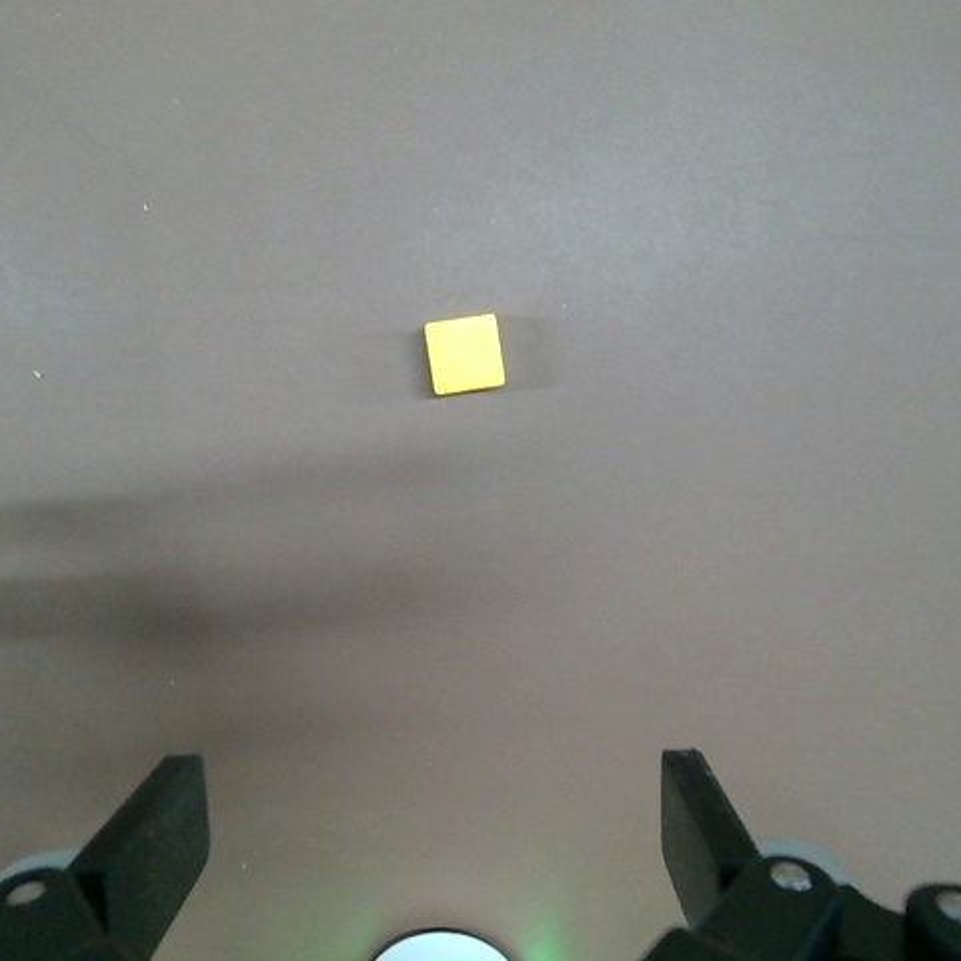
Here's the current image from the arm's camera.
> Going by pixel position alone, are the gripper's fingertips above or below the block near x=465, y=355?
Below.
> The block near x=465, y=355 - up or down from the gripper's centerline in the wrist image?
Up.
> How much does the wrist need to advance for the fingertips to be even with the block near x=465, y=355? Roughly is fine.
39 centimeters.
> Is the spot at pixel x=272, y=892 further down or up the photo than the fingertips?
Down.
